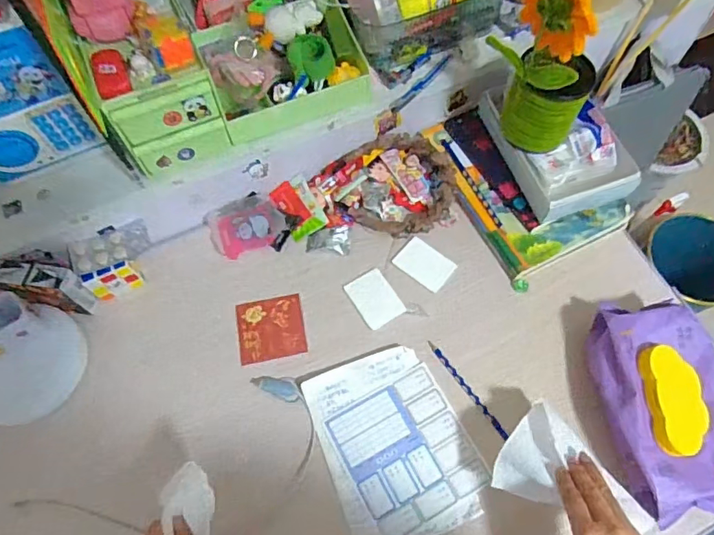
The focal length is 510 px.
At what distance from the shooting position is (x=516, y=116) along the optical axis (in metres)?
0.613

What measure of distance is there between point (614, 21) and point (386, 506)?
28.86 inches

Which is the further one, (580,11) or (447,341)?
(447,341)

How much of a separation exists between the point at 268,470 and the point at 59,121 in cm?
43.3

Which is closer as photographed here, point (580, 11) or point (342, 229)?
point (580, 11)

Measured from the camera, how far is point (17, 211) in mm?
593

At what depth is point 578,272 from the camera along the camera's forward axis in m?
0.655

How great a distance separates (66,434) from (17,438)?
0.048 meters

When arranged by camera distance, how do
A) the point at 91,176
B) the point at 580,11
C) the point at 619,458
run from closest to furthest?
the point at 580,11
the point at 619,458
the point at 91,176

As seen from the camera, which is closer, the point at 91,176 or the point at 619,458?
the point at 619,458

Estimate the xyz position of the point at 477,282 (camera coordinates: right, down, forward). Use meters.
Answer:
(0.156, 0.019, 0.650)

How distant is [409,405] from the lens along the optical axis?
0.591 metres

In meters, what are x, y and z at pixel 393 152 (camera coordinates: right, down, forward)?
(0.051, -0.159, 0.709)

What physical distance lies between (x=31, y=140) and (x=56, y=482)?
0.371 meters

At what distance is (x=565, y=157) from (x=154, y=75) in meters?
0.484

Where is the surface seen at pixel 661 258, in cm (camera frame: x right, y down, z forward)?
(74.5, -2.2, 121.2)

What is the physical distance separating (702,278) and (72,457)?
1287mm

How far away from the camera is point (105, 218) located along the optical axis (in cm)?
63.2

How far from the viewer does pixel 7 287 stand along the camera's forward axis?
59.9 cm

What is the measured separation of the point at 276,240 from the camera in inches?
26.83

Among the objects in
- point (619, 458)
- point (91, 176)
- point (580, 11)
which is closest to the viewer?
point (580, 11)

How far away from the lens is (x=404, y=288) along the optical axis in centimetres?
65.3

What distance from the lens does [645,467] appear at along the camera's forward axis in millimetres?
500
